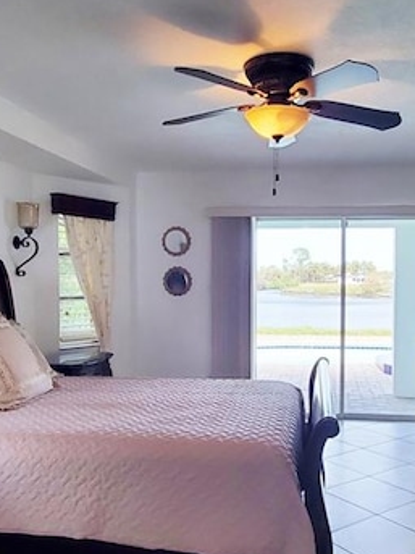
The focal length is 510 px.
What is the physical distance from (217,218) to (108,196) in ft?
3.62

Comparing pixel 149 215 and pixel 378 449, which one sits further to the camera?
pixel 149 215

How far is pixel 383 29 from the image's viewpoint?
2.27 meters

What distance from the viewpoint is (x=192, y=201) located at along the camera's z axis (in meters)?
5.46

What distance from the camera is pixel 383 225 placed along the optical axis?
5455mm

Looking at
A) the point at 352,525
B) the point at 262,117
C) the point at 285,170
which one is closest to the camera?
the point at 262,117

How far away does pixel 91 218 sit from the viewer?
4.99 metres

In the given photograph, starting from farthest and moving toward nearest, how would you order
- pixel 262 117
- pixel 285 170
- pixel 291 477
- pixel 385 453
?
pixel 285 170, pixel 385 453, pixel 262 117, pixel 291 477

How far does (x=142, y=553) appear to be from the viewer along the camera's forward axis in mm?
2173

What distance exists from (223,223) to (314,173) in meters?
1.05

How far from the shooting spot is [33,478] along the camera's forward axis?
2224mm

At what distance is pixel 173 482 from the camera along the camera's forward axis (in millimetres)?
2090

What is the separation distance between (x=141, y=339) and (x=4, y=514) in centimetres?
330

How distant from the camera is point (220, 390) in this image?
10.3 ft

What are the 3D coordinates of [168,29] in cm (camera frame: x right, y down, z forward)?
(-15, -105, 230)

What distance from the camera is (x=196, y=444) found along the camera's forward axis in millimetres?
2115

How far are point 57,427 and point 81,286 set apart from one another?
8.72ft

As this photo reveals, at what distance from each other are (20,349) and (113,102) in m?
1.64

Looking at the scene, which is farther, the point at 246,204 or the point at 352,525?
the point at 246,204

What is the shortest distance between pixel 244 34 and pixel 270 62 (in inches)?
7.6

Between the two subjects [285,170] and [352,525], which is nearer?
[352,525]

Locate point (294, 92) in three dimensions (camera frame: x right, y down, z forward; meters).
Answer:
(0.43, -0.86, 2.47)

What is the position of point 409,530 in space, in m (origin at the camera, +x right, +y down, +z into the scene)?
(1.18, 1.48, 2.79)
